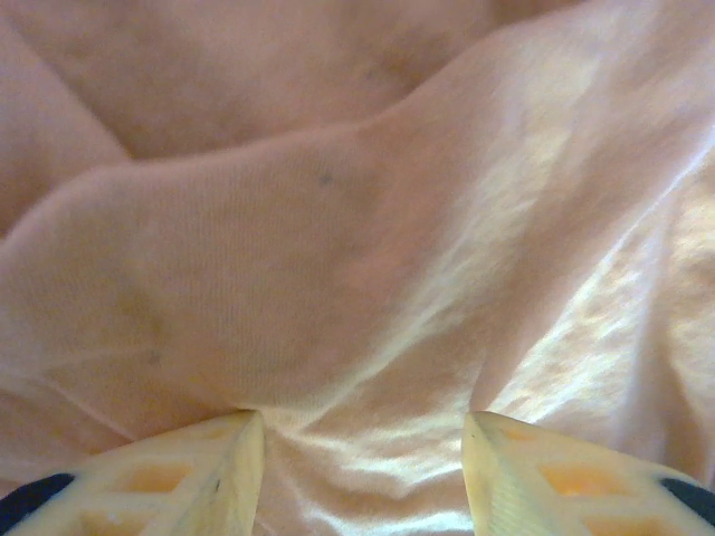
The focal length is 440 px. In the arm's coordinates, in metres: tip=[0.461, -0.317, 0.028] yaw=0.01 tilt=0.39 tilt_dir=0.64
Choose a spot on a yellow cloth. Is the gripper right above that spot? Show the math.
Yellow cloth: at (359, 220)
Going straight down, the gripper lands at: (361, 403)
Error right in the picture ≈ -0.001 m
Error up in the picture ≈ 0.040 m
Picture right, in the arm's axes = (cos(yaw), sin(yaw)) = (cos(0.01), sin(0.01)) = (1.000, 0.010)
Picture up, in the arm's axes = (-sin(yaw), cos(yaw)) = (-0.010, 1.000)
Move = error right · picture right + error up · picture up = -0.001 · (1.000, 0.010) + 0.040 · (-0.010, 1.000) = (-0.001, 0.040) m
Goal = tip + move = (0.461, -0.317) + (-0.001, 0.040) = (0.460, -0.277) m
Length of the move = √((-0.001)² + 0.040²) = 0.040 m
Lined up (within 0.02 m)? 0.040 ≥ 0.02, so no
